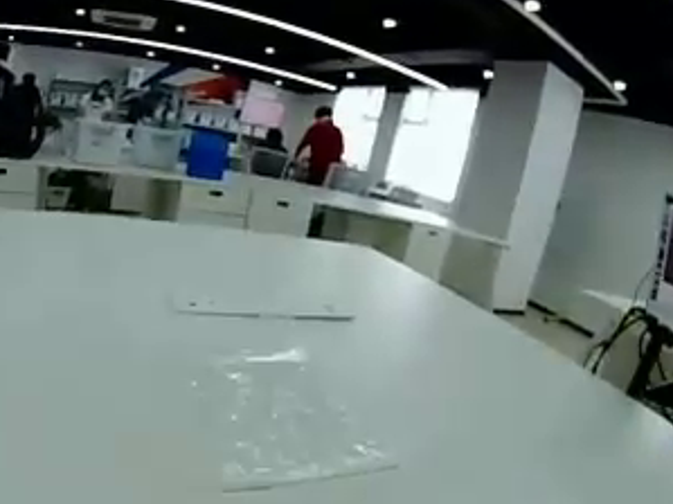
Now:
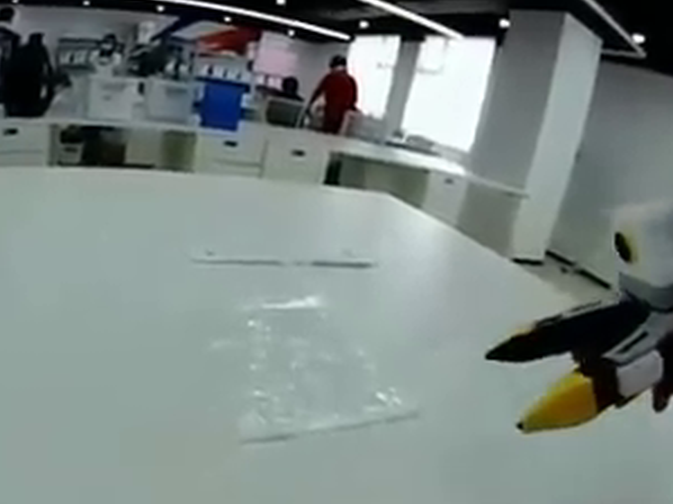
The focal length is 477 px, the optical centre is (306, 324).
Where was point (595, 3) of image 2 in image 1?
[577, 52]
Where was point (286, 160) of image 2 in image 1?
[271, 211]
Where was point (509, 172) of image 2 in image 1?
[491, 223]
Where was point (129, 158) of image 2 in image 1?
[115, 204]
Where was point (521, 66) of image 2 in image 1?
[503, 116]
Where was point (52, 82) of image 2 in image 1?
[43, 123]
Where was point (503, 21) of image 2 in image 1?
[486, 72]
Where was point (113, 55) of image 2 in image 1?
[105, 99]
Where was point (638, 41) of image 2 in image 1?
[619, 89]
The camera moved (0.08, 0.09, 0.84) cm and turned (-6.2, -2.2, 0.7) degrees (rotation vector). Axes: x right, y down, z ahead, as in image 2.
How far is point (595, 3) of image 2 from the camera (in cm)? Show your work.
Same point in image 1: (577, 52)
Lens distortion: too large to triangulate
Estimated depth ≈ 296.9 cm
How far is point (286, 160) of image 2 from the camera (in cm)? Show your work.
Same point in image 1: (271, 211)
Lens distortion: small
With the camera's turn undone = (271, 211) rotated by (6.2, 2.2, -0.7) degrees = (287, 155)
Parallax in y = 155 − 160 = -5 px, too small to triangulate
Estimated depth ≈ 268.7 cm
